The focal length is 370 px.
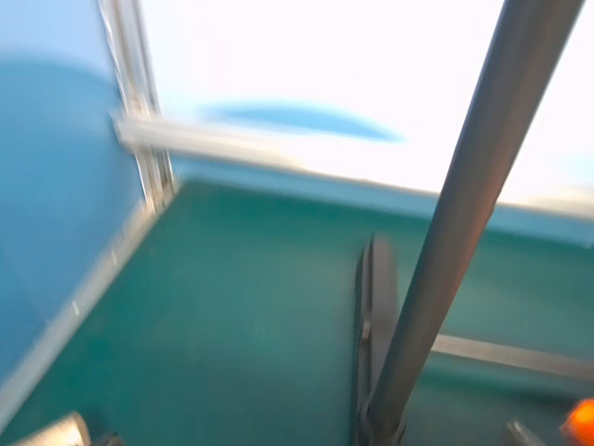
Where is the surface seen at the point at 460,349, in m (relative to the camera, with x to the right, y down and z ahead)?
(0.140, 0.101, 0.314)

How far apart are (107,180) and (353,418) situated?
373 millimetres

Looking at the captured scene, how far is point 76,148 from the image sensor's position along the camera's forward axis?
0.407 m

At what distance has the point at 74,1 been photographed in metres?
0.375

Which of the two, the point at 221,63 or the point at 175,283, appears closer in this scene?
the point at 175,283

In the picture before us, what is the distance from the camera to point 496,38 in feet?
0.369

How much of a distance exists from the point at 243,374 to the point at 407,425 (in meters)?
0.139

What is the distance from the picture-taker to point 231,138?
453mm

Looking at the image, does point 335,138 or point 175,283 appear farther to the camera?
point 335,138

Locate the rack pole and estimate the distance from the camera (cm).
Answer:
[447,293], 18.0 cm

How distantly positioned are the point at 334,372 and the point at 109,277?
0.245 m

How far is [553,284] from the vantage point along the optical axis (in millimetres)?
422

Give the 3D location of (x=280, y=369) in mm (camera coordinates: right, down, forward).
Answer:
(-14, 120, 325)

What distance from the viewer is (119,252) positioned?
1.363 ft

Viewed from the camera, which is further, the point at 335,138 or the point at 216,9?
the point at 335,138

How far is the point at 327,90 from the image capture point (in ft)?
1.460

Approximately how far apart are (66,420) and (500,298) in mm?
417

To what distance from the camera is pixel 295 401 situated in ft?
1.005
